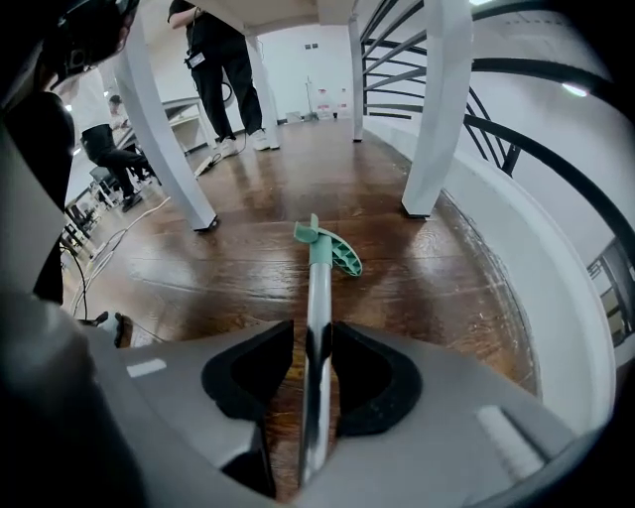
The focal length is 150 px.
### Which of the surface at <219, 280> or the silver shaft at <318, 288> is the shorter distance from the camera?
the silver shaft at <318, 288>

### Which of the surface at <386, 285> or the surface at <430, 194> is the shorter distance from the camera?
the surface at <386, 285>

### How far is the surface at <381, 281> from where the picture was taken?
about 19.0 cm

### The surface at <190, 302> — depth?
about 18.8 cm

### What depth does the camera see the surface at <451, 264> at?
about 19.2 cm

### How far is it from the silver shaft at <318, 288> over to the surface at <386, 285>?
about 12.1 cm

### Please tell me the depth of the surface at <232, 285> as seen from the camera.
about 20.5 cm

